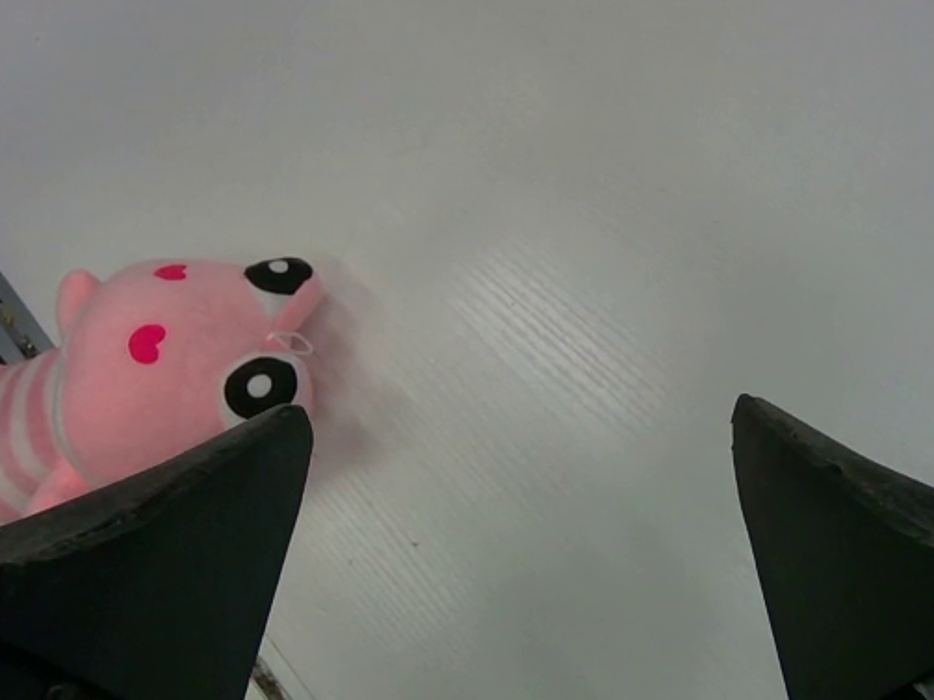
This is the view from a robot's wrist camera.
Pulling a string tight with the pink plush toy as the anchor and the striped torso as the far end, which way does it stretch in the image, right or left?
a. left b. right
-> a
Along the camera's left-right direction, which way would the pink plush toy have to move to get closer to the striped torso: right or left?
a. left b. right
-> a
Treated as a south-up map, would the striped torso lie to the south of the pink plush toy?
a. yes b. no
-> b
